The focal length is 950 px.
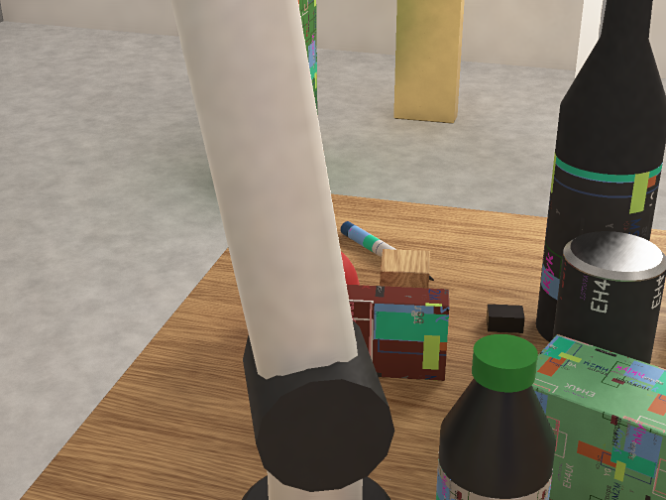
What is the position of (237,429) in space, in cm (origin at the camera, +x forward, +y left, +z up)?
(66.2, 6.7, -12.5)

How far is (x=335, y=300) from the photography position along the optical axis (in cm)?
45.7

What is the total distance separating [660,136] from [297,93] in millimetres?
362

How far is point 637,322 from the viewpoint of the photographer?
2.047 feet

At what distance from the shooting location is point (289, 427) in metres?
0.464

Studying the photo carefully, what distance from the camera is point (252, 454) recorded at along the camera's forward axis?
637mm

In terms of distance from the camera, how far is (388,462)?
63.1 cm

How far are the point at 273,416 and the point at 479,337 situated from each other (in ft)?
1.117

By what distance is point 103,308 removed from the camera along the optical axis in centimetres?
207.4

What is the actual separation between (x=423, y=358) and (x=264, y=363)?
0.839 feet

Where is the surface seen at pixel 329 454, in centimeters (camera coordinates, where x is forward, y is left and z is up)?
(47.6, 0.2, -10.2)

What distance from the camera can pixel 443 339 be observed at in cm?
69.7

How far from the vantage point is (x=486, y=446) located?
45.4 centimetres

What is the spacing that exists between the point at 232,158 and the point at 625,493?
0.321m

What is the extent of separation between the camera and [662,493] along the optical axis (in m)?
0.551

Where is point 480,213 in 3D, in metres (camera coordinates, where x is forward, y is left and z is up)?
(0.974, -0.149, 0.037)

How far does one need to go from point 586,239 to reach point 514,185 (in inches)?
80.78
